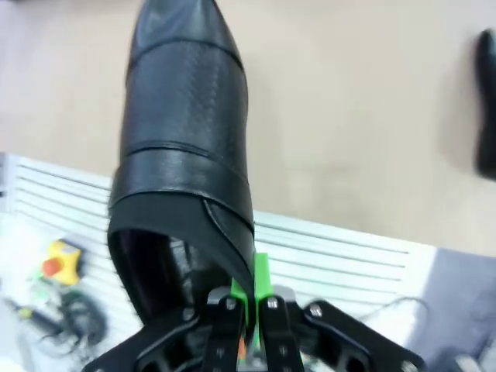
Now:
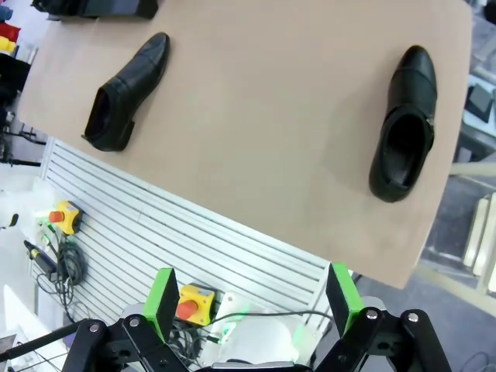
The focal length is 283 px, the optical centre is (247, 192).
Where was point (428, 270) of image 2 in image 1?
hidden
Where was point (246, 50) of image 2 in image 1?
[329, 15]
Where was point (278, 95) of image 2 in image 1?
[382, 72]
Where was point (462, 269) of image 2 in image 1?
hidden
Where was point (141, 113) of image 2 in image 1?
hidden
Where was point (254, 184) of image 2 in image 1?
[373, 182]
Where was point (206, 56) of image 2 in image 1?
[276, 19]
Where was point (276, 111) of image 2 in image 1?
[383, 91]
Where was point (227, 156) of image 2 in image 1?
[335, 150]
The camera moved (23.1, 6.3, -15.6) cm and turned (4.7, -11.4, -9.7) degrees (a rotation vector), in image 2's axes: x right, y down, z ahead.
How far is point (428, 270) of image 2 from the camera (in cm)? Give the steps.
Match in image 1: hidden, so can't triangulate
Depth by eye: about 81.9 cm
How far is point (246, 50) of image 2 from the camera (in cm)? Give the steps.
Match in image 1: (329, 15)
Lens distortion: too large to triangulate
Depth by eye: about 48.6 cm
